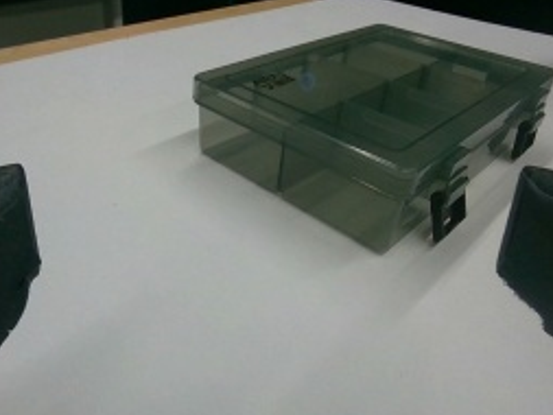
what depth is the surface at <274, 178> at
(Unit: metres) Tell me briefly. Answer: Around 0.244 m.
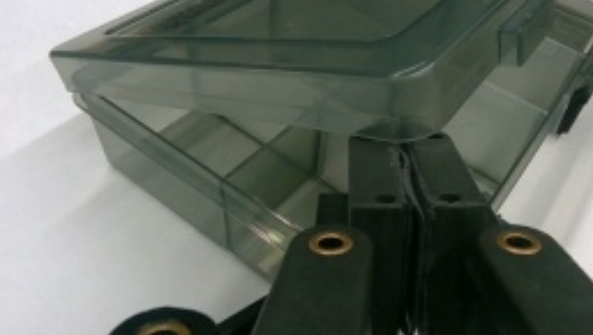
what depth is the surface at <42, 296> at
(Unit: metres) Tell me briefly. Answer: Around 0.159 m.
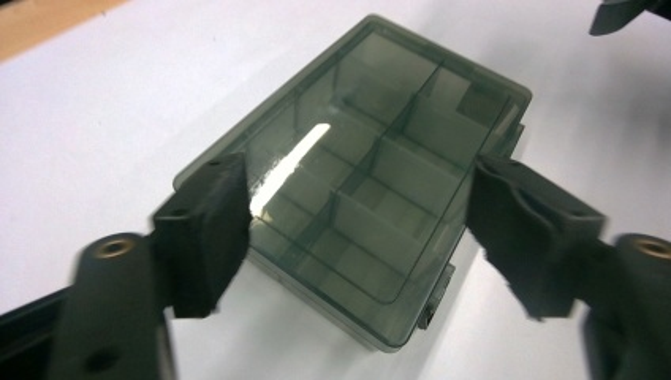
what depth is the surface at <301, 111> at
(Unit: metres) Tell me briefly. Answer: Around 0.236 m.
